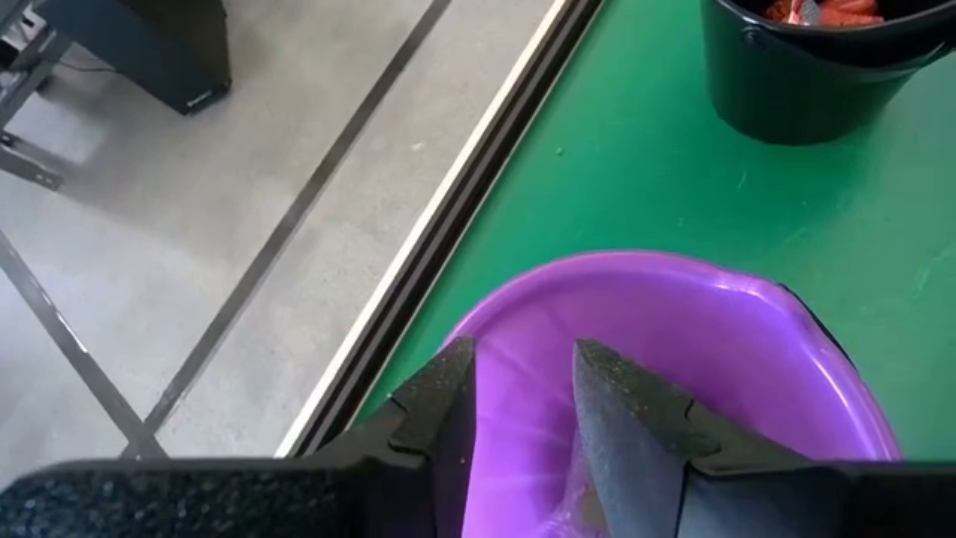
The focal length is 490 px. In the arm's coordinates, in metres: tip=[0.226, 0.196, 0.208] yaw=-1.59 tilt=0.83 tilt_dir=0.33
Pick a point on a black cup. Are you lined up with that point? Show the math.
Black cup: at (804, 81)
Where the gripper would land, going straight down: (624, 439)
Error right in the image ~ 0.118 m
Error up in the image ~ 0.163 m
Image right, in the arm's axes = (cos(yaw), sin(yaw)) = (cos(-1.59), sin(-1.59)) = (-0.019, -1.000)
Image up, in the arm's axes = (-sin(yaw), cos(yaw)) = (1.000, -0.019)
Move = error right * image right + error up * image up = 0.118 * (-0.019, -1.000) + 0.163 * (1.000, -0.019) = (0.161, -0.121) m
Goal = tip + move = (0.226, 0.196) + (0.161, -0.121) = (0.387, 0.075) m
Distance to move = sqrt(0.161**2 + (-0.121)**2) = 0.201 m
Lined up (within 0.02 m)? 0.201 >= 0.02, so no
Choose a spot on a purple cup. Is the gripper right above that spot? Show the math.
Purple cup: at (705, 322)
Where the gripper would land, going straight down: (624, 439)
Error right in the image ~ 0.046 m
Error up in the image ~ 0.034 m
Image right, in the arm's axes = (cos(yaw), sin(yaw)) = (cos(-1.59), sin(-1.59)) = (-0.019, -1.000)
Image up, in the arm's axes = (-sin(yaw), cos(yaw)) = (1.000, -0.019)
Move = error right * image right + error up * image up = 0.046 * (-0.019, -1.000) + 0.034 * (1.000, -0.019) = (0.033, -0.047) m
Goal = tip + move = (0.226, 0.196) + (0.033, -0.047) = (0.259, 0.149) m
Distance to move = sqrt(0.033**2 + (-0.047)**2) = 0.057 m
Lined up (within 0.02 m)? 0.057 >= 0.02, so no
